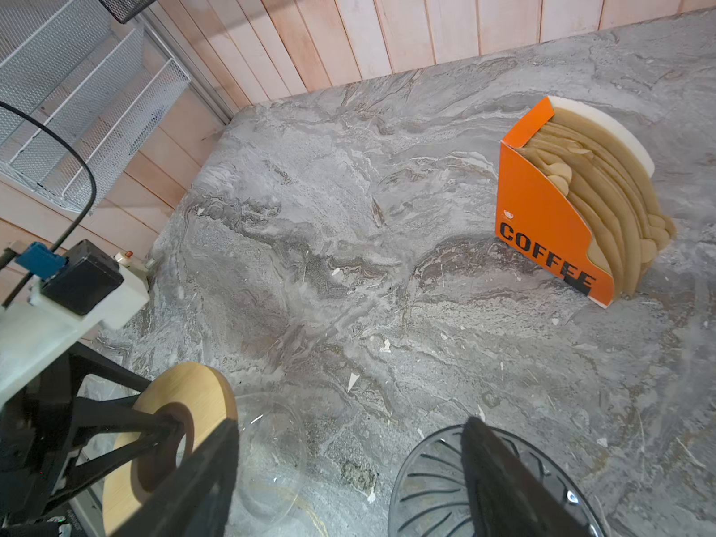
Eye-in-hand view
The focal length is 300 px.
- three-part fingertip move to the orange stand at x=544, y=223: right: 16.0 centimetres, up: 0.7 centimetres, forward: 16.6 centimetres
